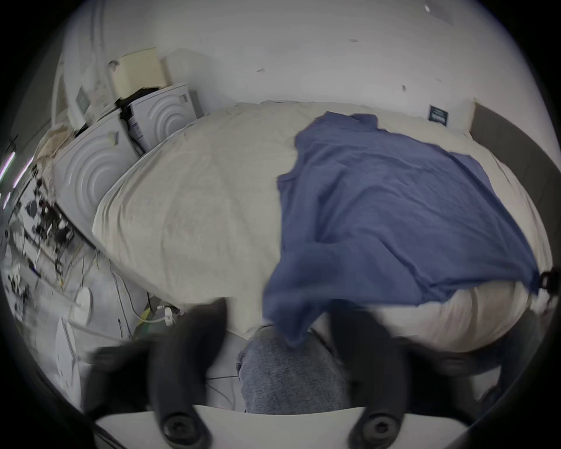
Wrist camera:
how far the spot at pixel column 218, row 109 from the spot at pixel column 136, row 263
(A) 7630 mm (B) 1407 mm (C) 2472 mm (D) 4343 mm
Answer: B
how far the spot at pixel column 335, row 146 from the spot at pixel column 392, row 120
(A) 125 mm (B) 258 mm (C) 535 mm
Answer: C
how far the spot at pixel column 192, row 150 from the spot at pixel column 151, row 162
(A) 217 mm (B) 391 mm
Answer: A
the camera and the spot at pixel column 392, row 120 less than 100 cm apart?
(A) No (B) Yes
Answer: B
